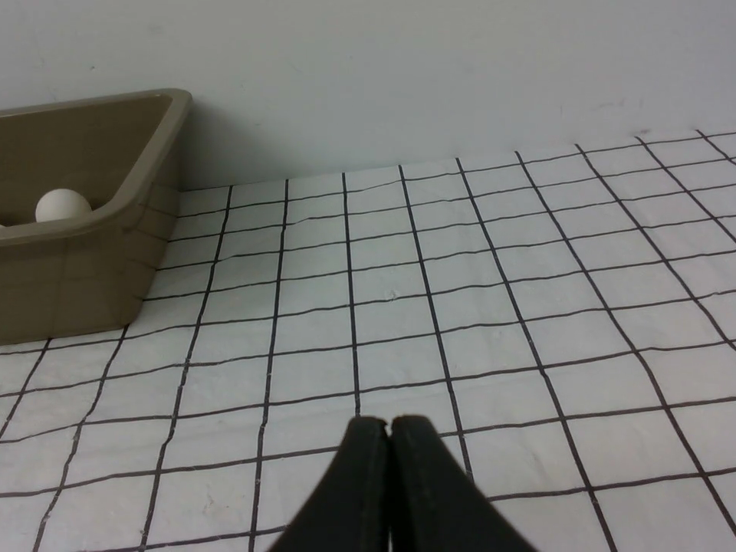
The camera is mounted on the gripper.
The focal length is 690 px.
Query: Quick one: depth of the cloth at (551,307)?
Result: around 40.2 centimetres
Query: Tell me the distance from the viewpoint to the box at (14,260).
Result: around 38.6 centimetres
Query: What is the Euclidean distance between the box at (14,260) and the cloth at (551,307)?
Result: around 30.3 centimetres
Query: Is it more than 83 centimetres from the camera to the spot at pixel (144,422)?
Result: nope
